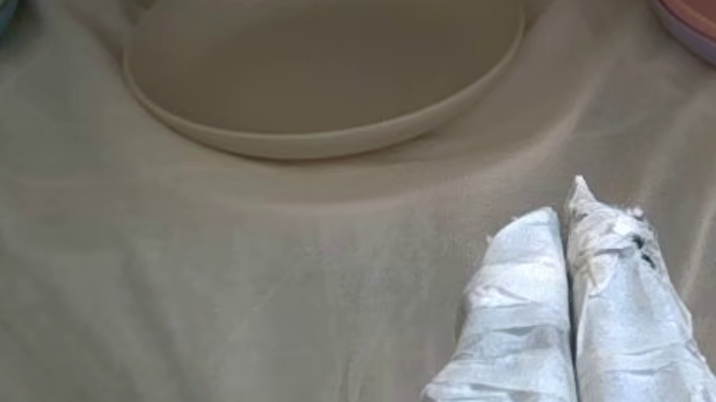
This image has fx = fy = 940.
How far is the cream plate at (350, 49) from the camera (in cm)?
47.0
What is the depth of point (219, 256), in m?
0.401
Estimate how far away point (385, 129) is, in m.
0.422
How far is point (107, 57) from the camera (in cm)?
46.6
